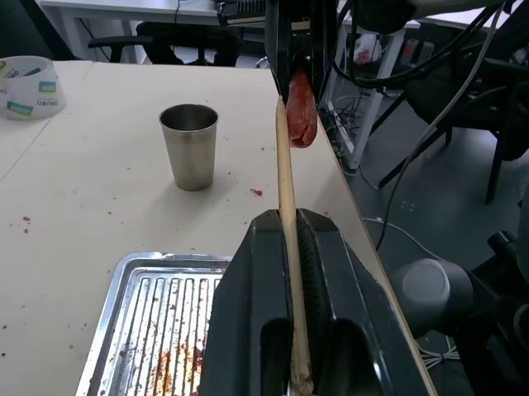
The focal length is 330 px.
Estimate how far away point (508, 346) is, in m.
0.336
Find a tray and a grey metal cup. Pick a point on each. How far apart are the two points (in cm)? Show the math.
Tray: pixel (140, 305), depth: about 25.6 cm
Grey metal cup: pixel (190, 143), depth: about 33.4 cm
Gap in the image plane: about 14.3 cm
Depth gap = 33.4 - 25.6 = 7.8 cm
Distance = sqrt(gap in the image plane^2 + depth gap^2) = sqrt(14.3^2 + 7.8^2) = 16.3 cm
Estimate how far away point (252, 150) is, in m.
0.445
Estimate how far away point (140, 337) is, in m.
0.237
